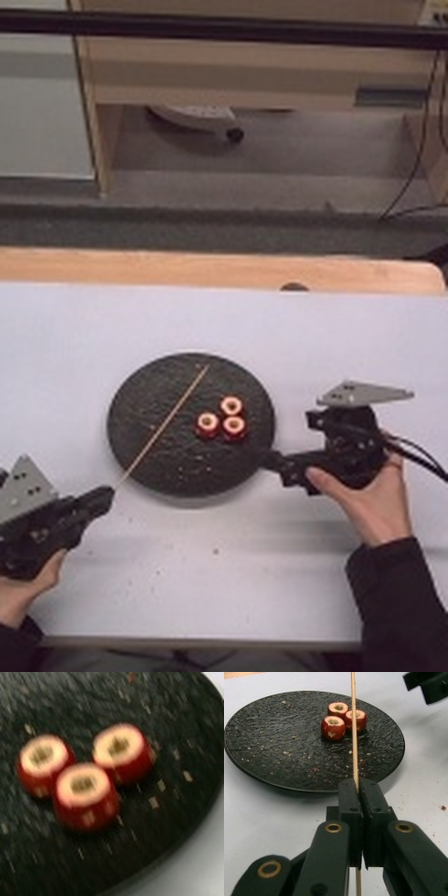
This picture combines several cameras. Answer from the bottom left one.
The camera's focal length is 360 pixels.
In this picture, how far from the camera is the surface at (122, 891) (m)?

0.161

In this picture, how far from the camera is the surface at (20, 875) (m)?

0.156

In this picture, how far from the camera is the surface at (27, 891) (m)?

0.147

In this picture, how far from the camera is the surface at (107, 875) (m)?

0.145

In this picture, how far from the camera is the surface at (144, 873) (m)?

0.142

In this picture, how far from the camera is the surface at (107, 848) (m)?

0.158

